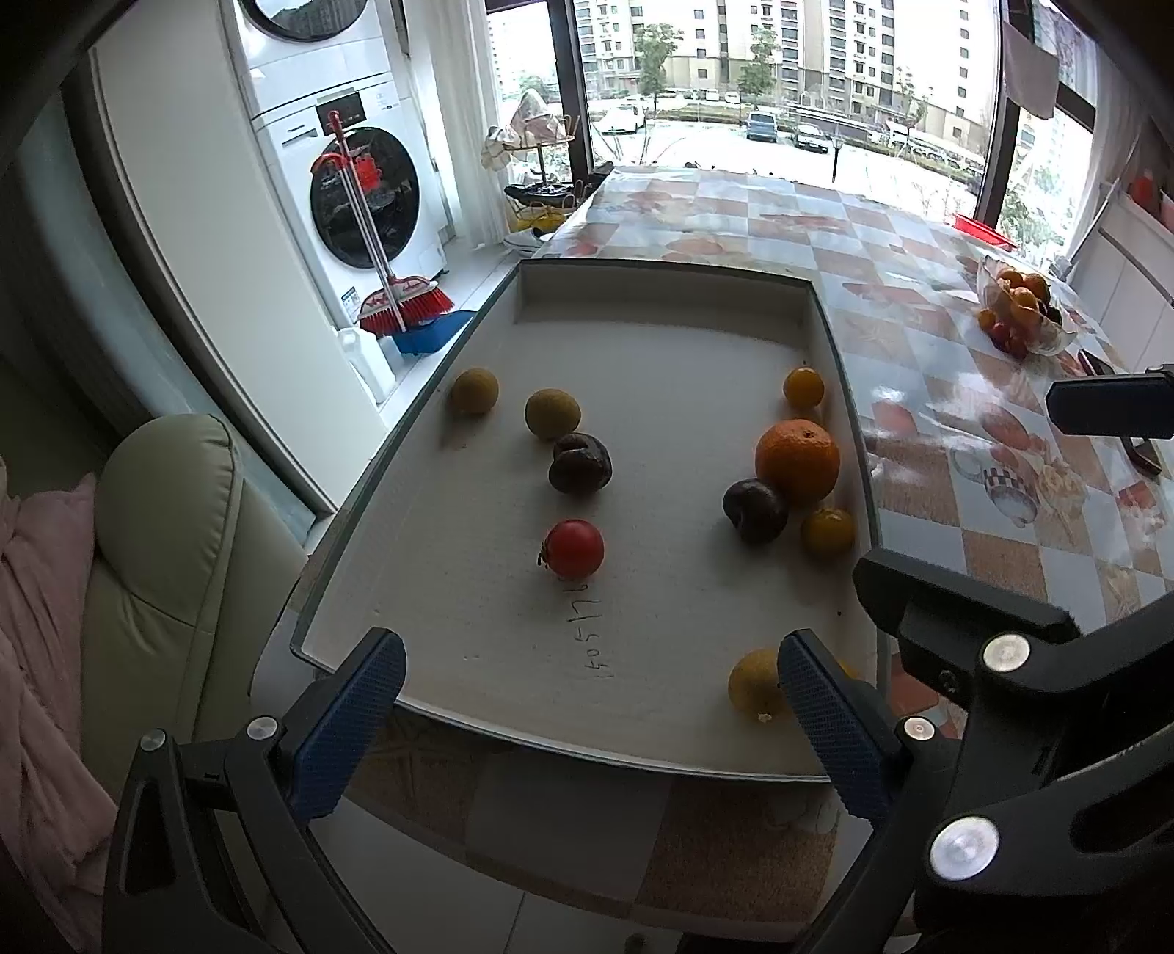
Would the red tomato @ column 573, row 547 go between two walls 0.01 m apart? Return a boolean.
false
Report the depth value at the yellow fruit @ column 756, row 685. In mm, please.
approx. 130 mm
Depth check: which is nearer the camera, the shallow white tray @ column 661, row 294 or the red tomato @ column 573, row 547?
the red tomato
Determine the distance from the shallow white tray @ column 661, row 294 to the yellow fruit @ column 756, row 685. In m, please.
approx. 0.254 m
